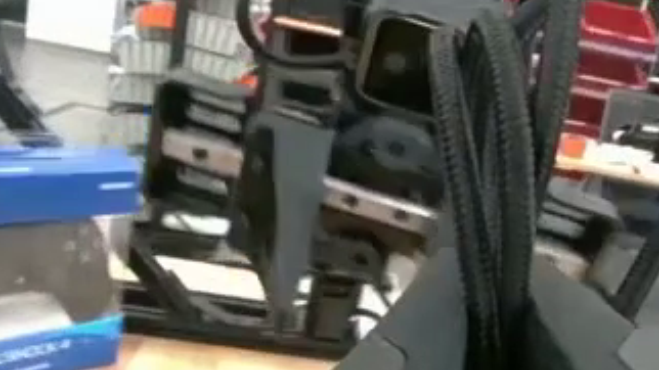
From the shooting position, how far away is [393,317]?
0.078 meters

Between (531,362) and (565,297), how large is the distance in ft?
0.036

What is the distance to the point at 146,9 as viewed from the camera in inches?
100.16

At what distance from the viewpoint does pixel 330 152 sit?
235mm

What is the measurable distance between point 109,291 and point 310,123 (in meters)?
0.410

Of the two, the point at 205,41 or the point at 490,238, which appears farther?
the point at 205,41

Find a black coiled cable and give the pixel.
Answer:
(492, 178)

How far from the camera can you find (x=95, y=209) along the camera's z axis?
54.8cm

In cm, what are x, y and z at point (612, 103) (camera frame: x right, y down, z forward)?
(124.7, -35.9, 276.7)

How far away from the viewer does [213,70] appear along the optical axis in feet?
8.607

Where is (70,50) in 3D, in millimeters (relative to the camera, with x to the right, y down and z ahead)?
(-1977, -1049, 5309)

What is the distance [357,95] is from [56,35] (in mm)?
5400

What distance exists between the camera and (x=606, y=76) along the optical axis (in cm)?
388.9

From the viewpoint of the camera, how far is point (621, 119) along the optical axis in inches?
103.70

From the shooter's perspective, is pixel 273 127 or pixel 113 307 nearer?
pixel 273 127

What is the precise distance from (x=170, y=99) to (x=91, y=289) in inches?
14.46

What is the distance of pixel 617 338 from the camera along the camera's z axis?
0.226ft

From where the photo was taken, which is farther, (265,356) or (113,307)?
(265,356)
